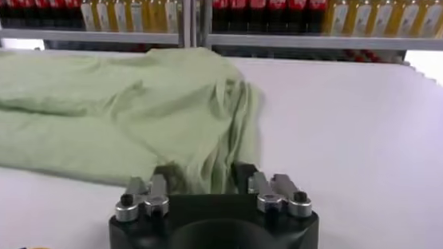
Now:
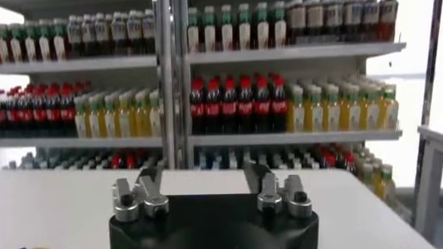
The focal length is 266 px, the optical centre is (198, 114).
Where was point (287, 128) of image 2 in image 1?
[323, 29]
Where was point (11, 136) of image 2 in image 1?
[14, 25]
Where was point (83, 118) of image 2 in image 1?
[90, 7]
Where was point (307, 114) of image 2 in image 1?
[351, 13]
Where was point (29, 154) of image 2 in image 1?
[37, 49]
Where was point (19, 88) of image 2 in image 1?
out of view
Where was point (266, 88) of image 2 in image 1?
out of view
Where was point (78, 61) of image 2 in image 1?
out of view
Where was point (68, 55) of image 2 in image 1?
out of view
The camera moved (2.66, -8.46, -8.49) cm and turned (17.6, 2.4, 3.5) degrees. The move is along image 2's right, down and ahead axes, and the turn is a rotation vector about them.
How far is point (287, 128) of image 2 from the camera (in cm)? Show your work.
In image 1: (323, 29)
Lens distortion: small
Corrected for the turn = (323, 29) rotated by (-17.6, -2.4, -3.5) degrees = (301, 108)
Disparity in y = 108 - 128 = -20 px
Pixels from centre = 108 - 114 = -6 px
Depth = (focal length · move down - pixels from centre · move ahead) / disparity = (266 · (-8.46) - (-6) · (-8.49)) / (-20) = (-2250.36 - 50.94) / (-20) = -2301.3 / (-20) = 115.1 cm
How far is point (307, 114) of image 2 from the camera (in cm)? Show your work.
In image 1: (351, 13)
Lens distortion: small
Corrected for the turn = (351, 13) rotated by (-17.6, -2.4, -3.5) degrees = (323, 92)
Disparity in y = 92 - 114 = -22 px
Pixels from centre = 92 - 114 = -22 px
Depth = (focal length · move down - pixels from centre · move ahead) / disparity = (266 · (-8.46) - (-22) · (-8.49)) / (-22) = (-2250.36 - 186.78) / (-22) = -2437.14 / (-22) = 110.8 cm
